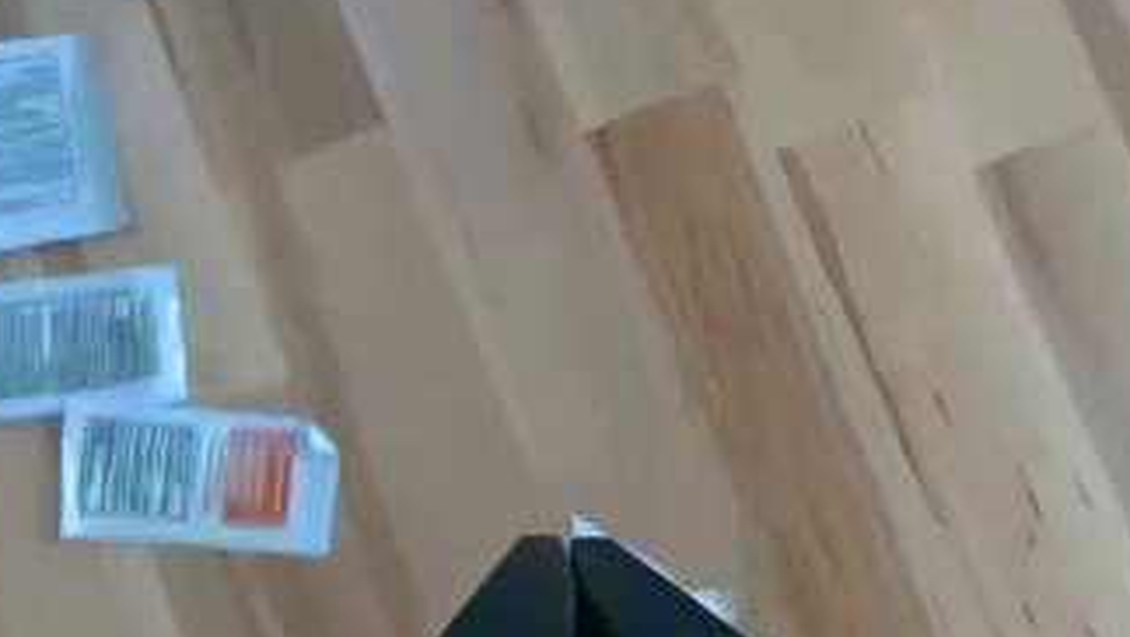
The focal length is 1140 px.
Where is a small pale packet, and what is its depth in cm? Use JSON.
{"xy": [19, 348], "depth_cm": 26.3}
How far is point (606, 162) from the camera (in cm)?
28.2
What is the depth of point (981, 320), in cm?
28.7
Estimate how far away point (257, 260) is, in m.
0.271
